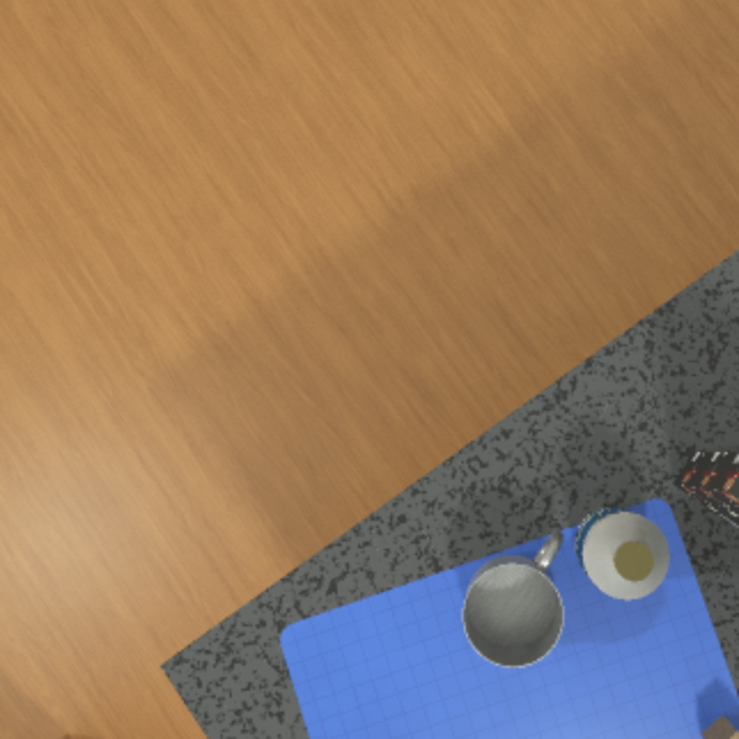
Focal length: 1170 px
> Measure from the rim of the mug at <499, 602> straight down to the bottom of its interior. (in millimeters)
95mm
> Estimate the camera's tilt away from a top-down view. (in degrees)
7°
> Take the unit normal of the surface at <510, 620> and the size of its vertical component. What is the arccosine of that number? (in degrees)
0°
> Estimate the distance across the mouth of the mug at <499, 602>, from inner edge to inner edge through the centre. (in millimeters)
81mm
